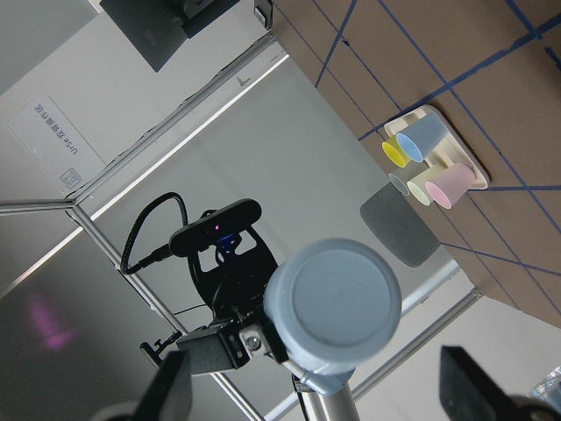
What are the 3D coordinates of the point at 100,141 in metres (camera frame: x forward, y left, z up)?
(2.518, 1.124, 0.426)

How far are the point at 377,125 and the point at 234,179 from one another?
151.2 cm

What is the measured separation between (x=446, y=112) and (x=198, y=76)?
204.2 centimetres

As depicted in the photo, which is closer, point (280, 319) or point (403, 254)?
point (280, 319)

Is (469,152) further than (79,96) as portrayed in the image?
No

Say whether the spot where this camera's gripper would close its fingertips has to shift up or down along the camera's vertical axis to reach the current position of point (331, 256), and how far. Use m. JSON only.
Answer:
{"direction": "up", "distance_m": 0.028}

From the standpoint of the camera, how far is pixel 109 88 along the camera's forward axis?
2.50 m

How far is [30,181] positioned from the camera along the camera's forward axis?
8.195 ft

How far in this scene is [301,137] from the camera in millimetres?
2564

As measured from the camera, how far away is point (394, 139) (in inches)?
36.49

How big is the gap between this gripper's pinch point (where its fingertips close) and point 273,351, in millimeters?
99

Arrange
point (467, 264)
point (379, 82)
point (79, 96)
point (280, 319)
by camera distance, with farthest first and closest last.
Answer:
point (79, 96)
point (467, 264)
point (379, 82)
point (280, 319)

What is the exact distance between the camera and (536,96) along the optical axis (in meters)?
0.56

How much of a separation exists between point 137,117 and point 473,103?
2.24 meters

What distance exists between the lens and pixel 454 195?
0.88 meters

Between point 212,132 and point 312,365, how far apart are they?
239.8cm

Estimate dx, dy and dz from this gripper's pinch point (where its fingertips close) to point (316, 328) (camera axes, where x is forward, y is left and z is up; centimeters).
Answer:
(9.5, -1.0, -1.6)

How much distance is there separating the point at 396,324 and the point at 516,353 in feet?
9.27

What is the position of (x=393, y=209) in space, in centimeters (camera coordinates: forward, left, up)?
(200.1, -54.3, 0.7)

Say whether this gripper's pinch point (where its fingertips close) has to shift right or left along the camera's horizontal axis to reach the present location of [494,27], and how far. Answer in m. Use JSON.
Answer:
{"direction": "right", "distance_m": 0.268}

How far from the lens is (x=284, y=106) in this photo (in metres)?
2.54

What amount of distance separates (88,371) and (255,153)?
1.73m

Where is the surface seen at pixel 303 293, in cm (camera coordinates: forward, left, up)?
(26.0, -1.4, -5.3)

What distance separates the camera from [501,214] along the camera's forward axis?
90.1cm

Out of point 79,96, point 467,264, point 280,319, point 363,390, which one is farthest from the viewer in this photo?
point 79,96

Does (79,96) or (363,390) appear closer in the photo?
(363,390)

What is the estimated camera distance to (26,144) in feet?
8.13
